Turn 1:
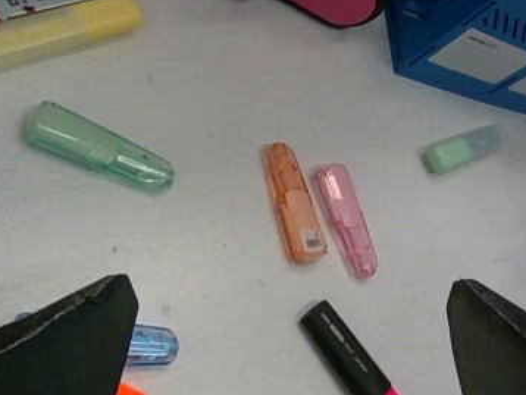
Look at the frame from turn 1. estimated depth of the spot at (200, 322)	13 inches
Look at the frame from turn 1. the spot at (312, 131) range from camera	17 inches
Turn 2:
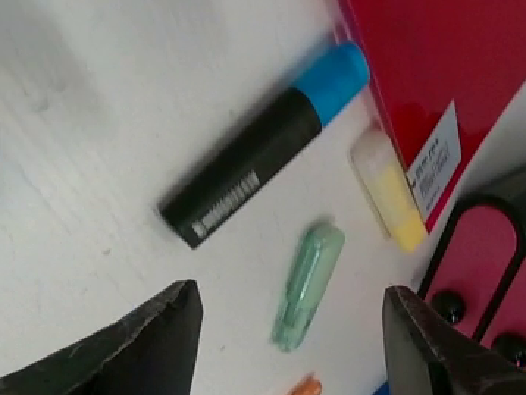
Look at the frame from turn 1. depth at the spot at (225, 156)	15 inches
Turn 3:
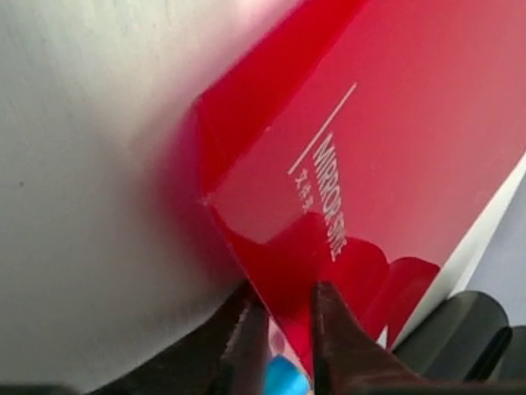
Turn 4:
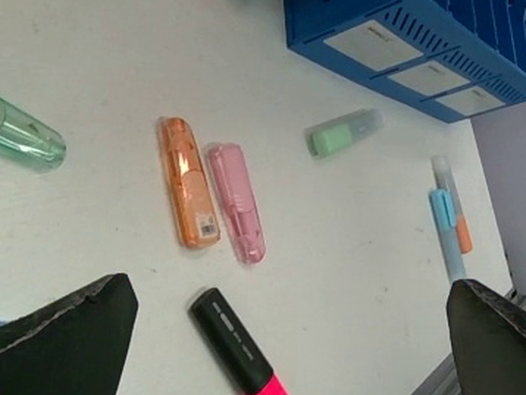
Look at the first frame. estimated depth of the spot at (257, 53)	17 inches
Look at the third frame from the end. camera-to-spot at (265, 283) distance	12 inches
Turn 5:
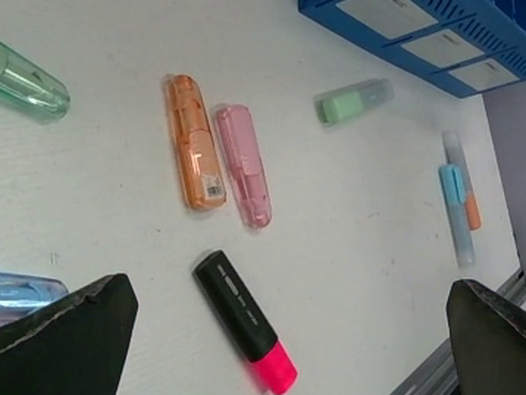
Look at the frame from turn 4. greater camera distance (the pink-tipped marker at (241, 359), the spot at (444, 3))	the spot at (444, 3)
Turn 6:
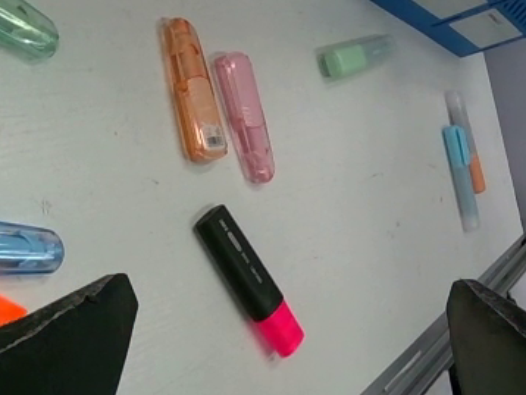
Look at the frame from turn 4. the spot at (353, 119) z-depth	21 inches
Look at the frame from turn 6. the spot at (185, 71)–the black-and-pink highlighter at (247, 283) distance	5 inches
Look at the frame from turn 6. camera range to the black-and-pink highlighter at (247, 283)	14 inches
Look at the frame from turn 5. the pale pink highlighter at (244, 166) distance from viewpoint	15 inches
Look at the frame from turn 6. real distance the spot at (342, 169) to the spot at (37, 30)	10 inches
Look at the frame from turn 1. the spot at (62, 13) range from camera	14 inches
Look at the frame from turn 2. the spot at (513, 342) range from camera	17 inches
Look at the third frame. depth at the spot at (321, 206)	5 inches
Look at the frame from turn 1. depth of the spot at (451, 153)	19 inches
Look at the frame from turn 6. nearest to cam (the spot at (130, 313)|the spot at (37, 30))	the spot at (130, 313)
